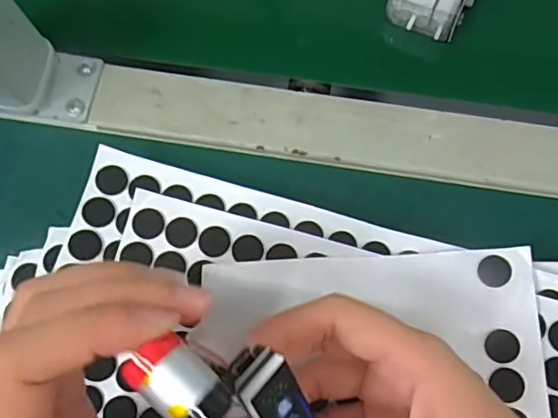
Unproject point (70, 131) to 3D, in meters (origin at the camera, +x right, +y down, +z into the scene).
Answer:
(-0.114, -0.042, 0.314)

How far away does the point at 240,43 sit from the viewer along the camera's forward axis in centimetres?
80.2

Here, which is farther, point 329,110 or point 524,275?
point 329,110

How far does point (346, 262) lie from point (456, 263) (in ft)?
0.166

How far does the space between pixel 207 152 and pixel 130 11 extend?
51.5cm

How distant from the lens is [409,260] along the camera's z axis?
248mm

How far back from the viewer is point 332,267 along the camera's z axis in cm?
25.0

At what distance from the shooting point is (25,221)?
30.6 centimetres

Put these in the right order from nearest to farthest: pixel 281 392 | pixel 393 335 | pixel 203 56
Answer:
1. pixel 281 392
2. pixel 393 335
3. pixel 203 56

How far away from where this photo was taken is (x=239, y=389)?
0.500ft

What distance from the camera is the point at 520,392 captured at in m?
0.222

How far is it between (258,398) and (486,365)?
124 mm

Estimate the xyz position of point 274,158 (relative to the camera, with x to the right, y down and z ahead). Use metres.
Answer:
(-0.001, -0.027, 0.298)

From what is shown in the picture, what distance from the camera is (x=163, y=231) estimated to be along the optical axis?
266mm

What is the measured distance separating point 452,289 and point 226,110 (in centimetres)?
15.5

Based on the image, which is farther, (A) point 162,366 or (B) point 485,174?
(B) point 485,174

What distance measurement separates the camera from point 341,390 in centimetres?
21.6

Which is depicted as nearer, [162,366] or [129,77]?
[162,366]

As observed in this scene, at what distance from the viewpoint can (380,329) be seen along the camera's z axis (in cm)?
18.5

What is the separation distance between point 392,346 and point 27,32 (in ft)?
0.786

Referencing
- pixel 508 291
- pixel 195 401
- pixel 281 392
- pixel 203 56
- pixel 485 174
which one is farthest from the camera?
pixel 203 56

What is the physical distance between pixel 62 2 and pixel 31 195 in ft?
1.551

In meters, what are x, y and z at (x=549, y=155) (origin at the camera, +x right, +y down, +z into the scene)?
(0.145, -0.028, 0.281)
